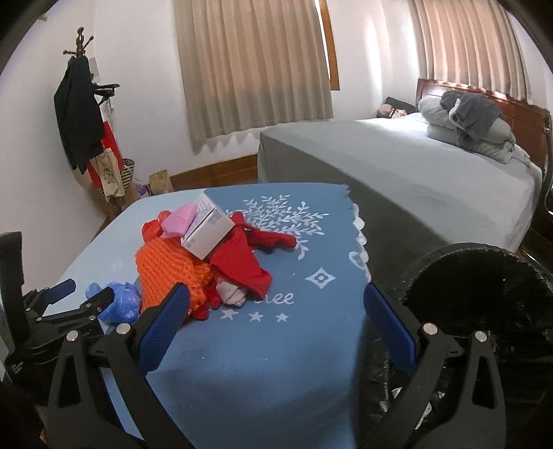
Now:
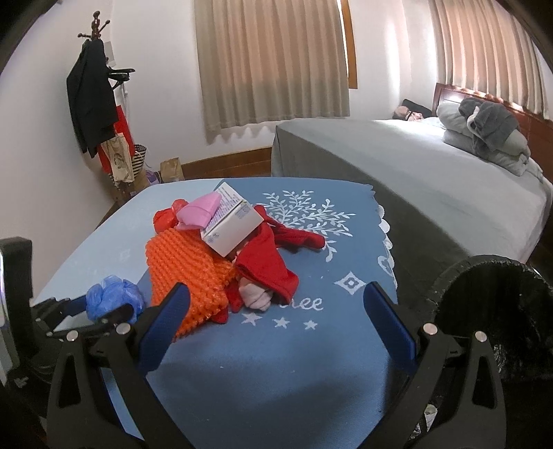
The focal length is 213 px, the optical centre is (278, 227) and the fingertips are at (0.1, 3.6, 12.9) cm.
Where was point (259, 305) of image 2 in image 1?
[234, 300]
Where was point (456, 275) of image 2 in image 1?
[427, 265]
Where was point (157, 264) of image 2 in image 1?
[146, 271]
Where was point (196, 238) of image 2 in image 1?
[177, 245]
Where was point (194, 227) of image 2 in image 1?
[174, 235]
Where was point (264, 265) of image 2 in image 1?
[236, 264]
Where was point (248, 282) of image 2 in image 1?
[222, 280]
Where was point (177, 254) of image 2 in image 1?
[163, 259]
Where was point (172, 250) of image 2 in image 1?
[158, 257]
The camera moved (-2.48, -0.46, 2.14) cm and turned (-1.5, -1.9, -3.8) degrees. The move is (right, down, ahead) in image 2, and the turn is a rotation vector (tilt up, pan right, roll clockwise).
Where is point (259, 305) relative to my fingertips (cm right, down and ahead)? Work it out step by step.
Match in image 1: (234, 300)
Lens distortion: too large to triangulate
Depth by eye ≈ 18.4 cm
Right of the camera ≈ -1.7 cm
Down from the camera ≈ 7.1 cm
From the fingertips = (right, down, depth) − fingertips = (-1.7, 7.1, 18.4) − (0.1, 3.6, 12.9) = (-1.8, 3.5, 5.5) cm
If I closed now, would that point be between the fingertips? no
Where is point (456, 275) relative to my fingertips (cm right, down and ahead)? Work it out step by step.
Match in image 1: (427, 265)
Lens distortion: too large to triangulate
Depth by eye ≈ 17.0 cm
Right of the camera ≈ 20.0 cm
Down from the camera ≈ 5.5 cm
From the fingertips = (right, down, depth) − fingertips = (20.0, 5.5, 17.0) − (0.1, 3.6, 12.9) = (19.9, 1.9, 4.1) cm
If I closed now, would that point be between the fingertips? no
